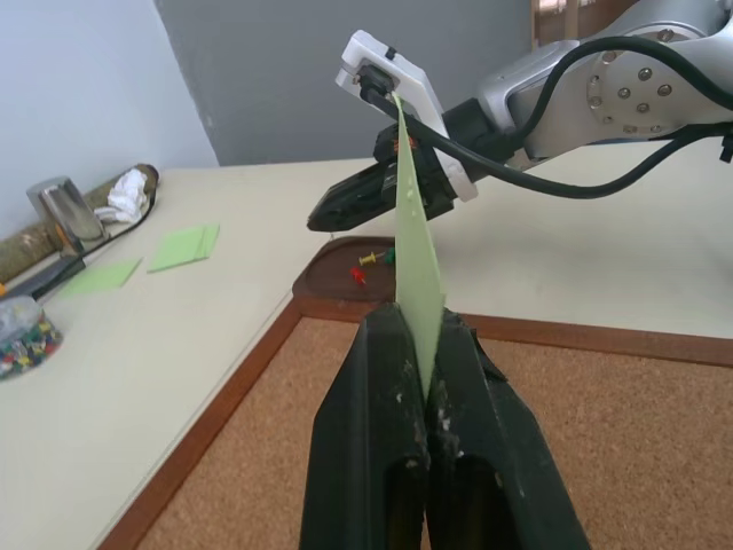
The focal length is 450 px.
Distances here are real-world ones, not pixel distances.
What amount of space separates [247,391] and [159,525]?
9.3 cm

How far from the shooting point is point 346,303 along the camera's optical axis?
1.161 ft

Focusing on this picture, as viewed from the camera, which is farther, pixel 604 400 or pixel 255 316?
pixel 255 316

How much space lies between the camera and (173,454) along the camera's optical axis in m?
0.277

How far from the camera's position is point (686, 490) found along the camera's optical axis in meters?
0.200

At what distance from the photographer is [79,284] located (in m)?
0.552

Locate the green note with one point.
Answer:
(415, 252)

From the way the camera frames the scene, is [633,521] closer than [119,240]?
Yes

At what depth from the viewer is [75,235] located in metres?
0.619

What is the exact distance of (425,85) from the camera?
0.830 ft

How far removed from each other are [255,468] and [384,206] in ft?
0.592

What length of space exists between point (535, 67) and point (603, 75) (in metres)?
0.039

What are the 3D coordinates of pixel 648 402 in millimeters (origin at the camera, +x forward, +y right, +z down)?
(240, 152, 67)

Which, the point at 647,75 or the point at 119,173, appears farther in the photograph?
the point at 119,173

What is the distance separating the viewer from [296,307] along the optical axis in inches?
15.05

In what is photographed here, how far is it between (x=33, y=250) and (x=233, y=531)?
1.859 feet

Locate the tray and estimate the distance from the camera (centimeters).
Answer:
(331, 279), 38.7 centimeters

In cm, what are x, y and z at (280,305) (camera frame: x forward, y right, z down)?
(40.8, -7.7, 2.5)

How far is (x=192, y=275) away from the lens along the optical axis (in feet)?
1.644
